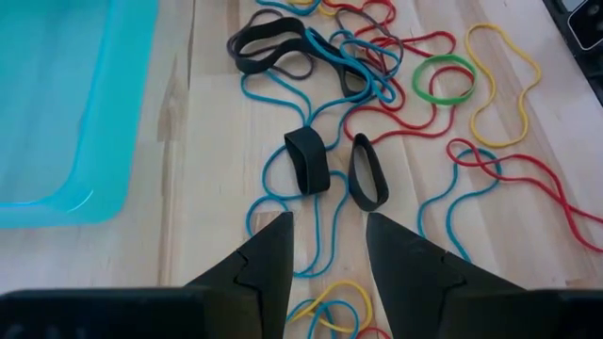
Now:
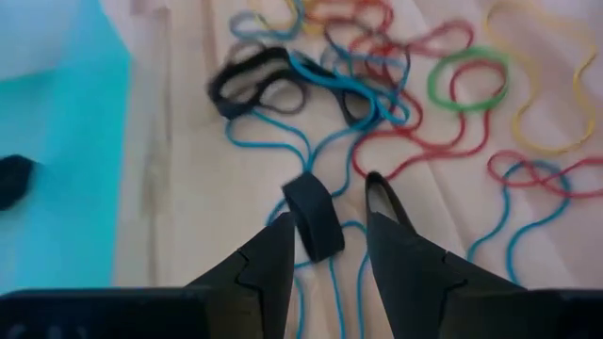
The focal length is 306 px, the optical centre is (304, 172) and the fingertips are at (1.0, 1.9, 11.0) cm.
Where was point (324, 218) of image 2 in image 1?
[318, 162]
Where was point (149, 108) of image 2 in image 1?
[172, 50]
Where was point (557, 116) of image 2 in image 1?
[503, 120]
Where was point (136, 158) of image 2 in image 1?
[157, 91]
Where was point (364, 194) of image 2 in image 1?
[350, 152]
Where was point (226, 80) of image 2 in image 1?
[248, 42]
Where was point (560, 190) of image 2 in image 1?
[493, 173]
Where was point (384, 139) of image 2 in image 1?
[372, 113]
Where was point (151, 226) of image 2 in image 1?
[166, 151]
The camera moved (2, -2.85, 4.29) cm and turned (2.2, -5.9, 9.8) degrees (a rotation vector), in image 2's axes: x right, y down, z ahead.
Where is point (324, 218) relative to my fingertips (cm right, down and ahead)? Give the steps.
Match in image 1: (318, 162)
Lens distortion: small
With the camera's turn undone = (318, 162) rotated by (-2.2, 5.9, -9.8) degrees = (349, 169)
Shift in y = 169 - 218 = -49 px
Pixels from centre = 169 - 172 = -3 px
Depth = (focal length * move down - pixels from centre * move ahead) / shift = (306 * (-2.85) - (-3) * 4.29) / (-49) = (-872.1 - (-12.87)) / (-49) = -859.23 / (-49) = 17.5 cm
Right of the camera = (x - centre x) * depth / focal length = (324 - 304) * 17.5 / 306 = 1.1 cm
Down from the camera = (y - centre y) * depth / focal length = (218 - 172) * 17.5 / 306 = 2.6 cm
Offset = (right, down, depth) - fingertips = (1.1, 2.6, 17.5) - (1.0, 1.9, 11.0) = (0.1, 0.7, 6.5) cm
Between the fingers? no
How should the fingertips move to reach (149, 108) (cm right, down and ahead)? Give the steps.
Match in image 1: (172, 50)
Lens distortion: small
With the camera's turn undone = (172, 50) rotated by (-2.2, 5.9, -9.8) degrees = (193, 88)
Shift in x = 193 - 149 = 44 px
Pixels from centre = 193 - 304 = -111 px
Depth = (focal length * move right - pixels from centre * move ahead) / shift = (306 * 2 - (-111) * 4.29) / 44 = (612 - (-476.19)) / 44 = 1088.19 / 44 = 24.7 cm
Right of the camera = (x - centre x) * depth / focal length = (149 - 304) * 24.7 / 306 = -12.5 cm
Down from the camera = (y - centre y) * depth / focal length = (108 - 172) * 24.7 / 306 = -5.2 cm
Offset = (right, down, depth) - fingertips = (-12.5, -5.2, 24.7) - (1.0, 1.9, 11.0) = (-13.5, -7.1, 13.7) cm
Between the fingers? no
